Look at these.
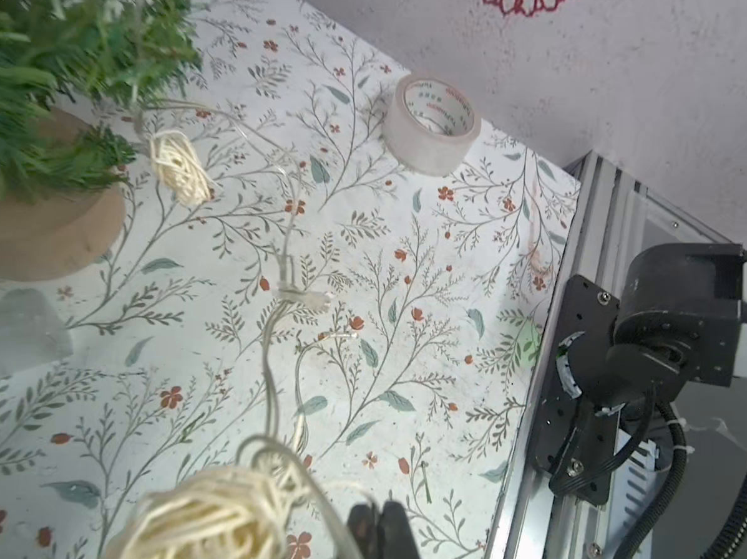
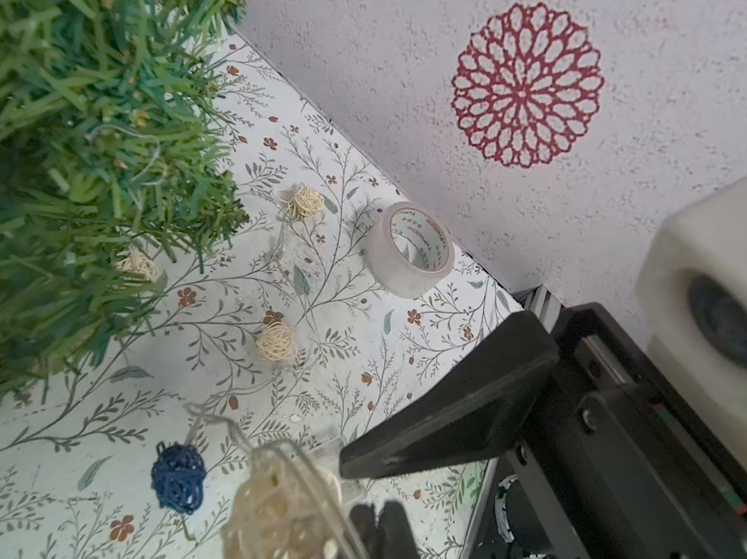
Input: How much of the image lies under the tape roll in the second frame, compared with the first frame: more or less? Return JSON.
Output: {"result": "less"}
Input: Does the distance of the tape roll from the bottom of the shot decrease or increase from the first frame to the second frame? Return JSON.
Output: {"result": "decrease"}
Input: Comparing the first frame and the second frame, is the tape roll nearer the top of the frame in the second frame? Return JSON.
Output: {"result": "no"}
